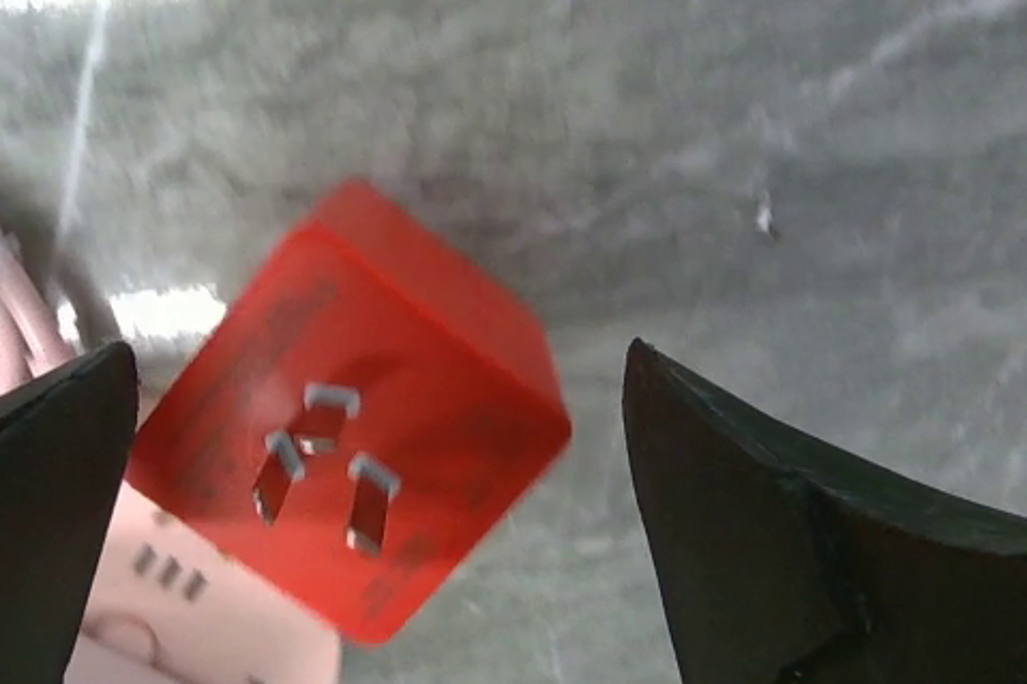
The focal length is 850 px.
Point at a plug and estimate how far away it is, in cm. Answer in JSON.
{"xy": [367, 414], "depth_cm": 13.9}
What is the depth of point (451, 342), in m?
0.136
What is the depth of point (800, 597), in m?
0.080
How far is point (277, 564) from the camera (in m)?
0.148
